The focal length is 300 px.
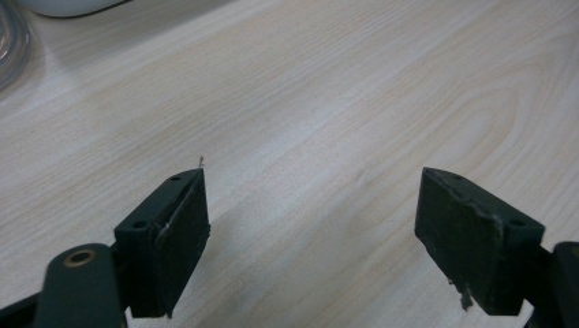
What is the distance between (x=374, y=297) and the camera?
0.362 ft

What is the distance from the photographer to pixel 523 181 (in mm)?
138

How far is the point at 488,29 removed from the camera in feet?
0.60

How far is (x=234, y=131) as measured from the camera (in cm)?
13.5

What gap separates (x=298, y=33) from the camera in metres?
0.17

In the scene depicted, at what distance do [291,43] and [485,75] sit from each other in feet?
0.36

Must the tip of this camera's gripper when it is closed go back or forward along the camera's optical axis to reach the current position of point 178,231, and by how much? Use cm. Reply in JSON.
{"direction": "back", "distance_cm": 4.0}

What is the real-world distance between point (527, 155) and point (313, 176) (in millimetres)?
108

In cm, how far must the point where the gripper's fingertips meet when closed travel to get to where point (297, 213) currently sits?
1.6

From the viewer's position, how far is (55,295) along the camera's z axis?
5.2 cm

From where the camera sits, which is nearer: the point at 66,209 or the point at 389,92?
the point at 66,209

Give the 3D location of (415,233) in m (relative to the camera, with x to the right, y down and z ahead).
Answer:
(0.050, 0.027, 0.117)

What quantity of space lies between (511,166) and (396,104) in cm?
6.1

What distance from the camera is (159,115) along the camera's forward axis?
0.14 m

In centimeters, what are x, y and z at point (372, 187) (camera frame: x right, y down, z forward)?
(3.6, 1.0, 12.9)

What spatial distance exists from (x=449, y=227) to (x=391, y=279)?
0.149 feet

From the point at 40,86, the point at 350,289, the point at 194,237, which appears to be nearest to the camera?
the point at 194,237

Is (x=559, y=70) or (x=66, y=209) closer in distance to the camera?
(x=66, y=209)

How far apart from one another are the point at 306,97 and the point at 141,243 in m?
0.11

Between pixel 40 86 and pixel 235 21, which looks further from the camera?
pixel 235 21

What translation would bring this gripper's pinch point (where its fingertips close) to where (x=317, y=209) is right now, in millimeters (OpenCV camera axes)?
(2, 11, 9)

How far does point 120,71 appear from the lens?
0.473 feet

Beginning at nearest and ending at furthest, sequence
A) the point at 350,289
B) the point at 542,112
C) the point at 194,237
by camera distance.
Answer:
1. the point at 194,237
2. the point at 350,289
3. the point at 542,112

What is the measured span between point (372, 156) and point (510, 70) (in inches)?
4.24

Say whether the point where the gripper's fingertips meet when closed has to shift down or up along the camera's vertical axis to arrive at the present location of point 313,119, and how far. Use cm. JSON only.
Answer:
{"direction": "up", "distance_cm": 2.9}

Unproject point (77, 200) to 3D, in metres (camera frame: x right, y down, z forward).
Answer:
(-0.084, 0.014, 0.116)

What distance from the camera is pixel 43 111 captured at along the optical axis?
0.13 m
